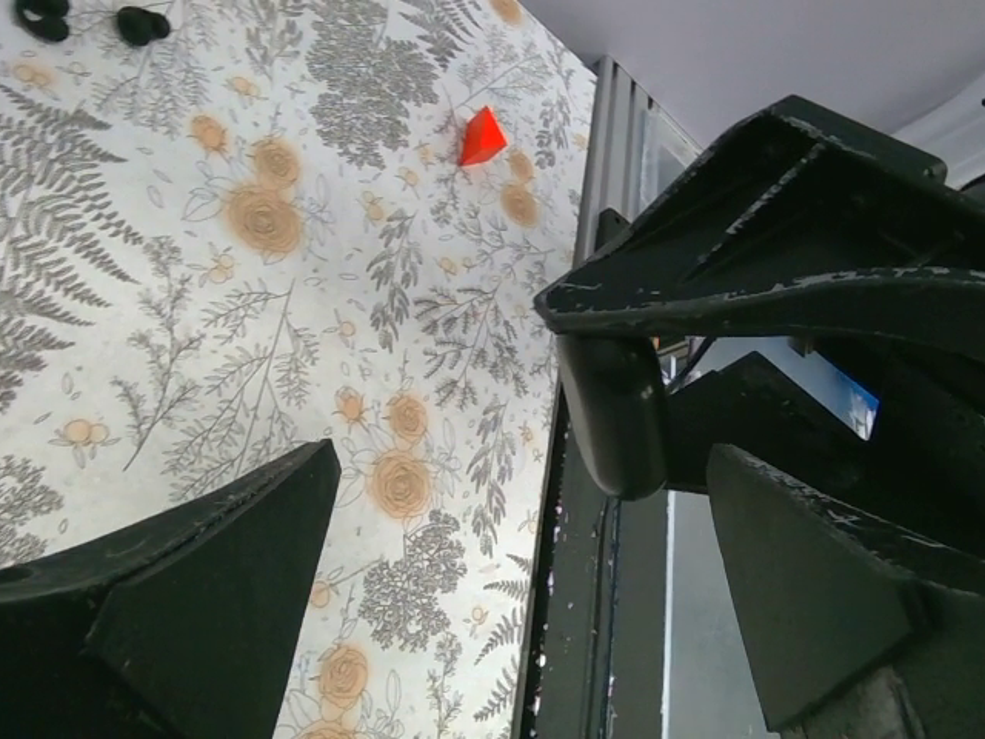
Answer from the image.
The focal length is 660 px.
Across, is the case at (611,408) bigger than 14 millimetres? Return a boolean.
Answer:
true
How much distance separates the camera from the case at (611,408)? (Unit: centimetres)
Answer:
17.2 centimetres
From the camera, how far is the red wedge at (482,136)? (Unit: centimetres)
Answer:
49.9 centimetres
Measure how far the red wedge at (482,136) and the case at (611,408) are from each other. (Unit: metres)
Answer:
0.382 metres
